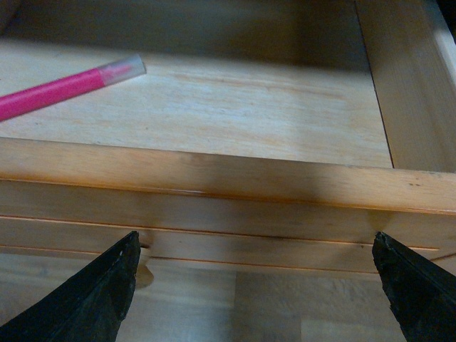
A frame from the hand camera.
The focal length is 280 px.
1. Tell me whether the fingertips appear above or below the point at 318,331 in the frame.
Above.
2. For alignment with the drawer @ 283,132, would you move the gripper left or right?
Right.
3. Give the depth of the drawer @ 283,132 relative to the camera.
21.6cm.
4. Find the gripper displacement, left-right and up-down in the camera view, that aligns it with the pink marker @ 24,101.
Left 15.6cm, up 1.3cm.
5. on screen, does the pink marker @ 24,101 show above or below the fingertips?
Above.
